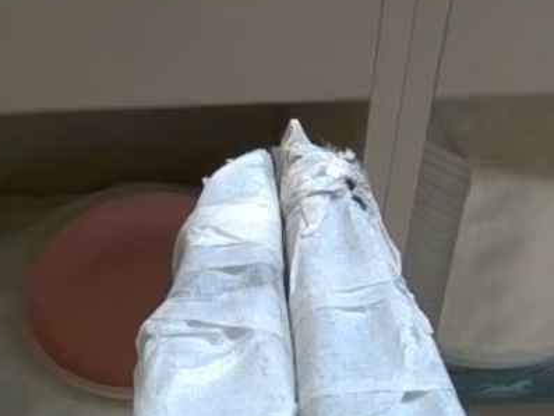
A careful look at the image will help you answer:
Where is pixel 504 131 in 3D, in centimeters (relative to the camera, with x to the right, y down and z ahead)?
(15.5, -5.2, 62.8)

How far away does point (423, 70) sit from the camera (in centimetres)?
41.3

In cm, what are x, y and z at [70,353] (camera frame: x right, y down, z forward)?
(-15.8, 11.1, 67.0)

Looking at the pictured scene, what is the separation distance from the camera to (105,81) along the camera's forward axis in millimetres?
399

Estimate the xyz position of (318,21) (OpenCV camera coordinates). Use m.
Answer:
(0.017, -0.079, 0.385)

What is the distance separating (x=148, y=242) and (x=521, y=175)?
1.031ft

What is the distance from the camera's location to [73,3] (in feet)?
1.195

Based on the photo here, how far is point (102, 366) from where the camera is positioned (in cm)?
66.3

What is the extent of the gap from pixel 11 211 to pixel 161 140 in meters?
0.156

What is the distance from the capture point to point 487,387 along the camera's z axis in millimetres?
735

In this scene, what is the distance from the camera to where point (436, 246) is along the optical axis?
0.639m

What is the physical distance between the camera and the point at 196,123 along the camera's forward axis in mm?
837

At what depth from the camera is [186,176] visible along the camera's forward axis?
88.3 cm

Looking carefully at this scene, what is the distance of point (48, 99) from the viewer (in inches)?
15.89
